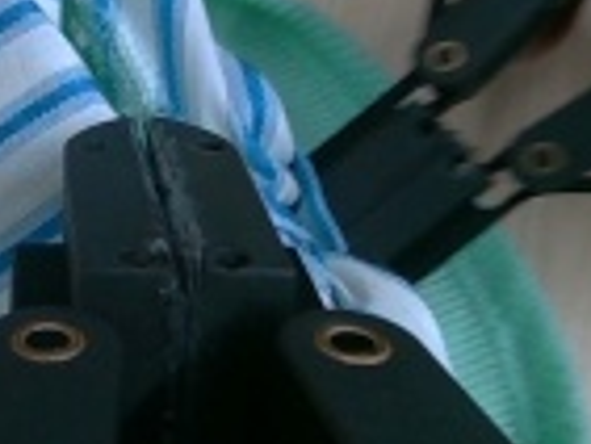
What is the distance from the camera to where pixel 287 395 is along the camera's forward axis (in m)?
0.07

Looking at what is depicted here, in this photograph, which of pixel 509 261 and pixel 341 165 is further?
pixel 509 261

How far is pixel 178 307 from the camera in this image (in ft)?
0.26

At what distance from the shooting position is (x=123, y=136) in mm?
101

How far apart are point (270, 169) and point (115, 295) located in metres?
0.06

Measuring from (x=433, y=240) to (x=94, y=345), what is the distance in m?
0.09

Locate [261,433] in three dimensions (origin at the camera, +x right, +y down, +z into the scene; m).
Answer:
(-0.003, 0.018, 0.081)

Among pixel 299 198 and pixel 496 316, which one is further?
pixel 496 316

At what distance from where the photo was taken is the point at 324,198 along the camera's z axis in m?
0.14

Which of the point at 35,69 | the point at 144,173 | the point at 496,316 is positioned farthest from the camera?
the point at 496,316

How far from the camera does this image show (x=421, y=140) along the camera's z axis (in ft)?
0.48

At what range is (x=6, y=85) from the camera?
11.8cm

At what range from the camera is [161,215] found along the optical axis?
0.286 feet

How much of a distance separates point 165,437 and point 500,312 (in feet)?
0.47

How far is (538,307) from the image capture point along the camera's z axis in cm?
21.3

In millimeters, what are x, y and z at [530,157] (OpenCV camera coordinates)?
(33, -10, 148)

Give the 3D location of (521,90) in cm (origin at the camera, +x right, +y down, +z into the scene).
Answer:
(5.5, -3.4, 25.0)

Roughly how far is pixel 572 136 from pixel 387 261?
0.03m

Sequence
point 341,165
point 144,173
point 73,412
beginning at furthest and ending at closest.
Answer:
point 341,165, point 144,173, point 73,412

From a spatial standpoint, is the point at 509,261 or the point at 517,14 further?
the point at 509,261

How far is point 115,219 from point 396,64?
164mm

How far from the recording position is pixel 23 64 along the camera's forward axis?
0.12 m

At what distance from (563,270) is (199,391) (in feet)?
0.54
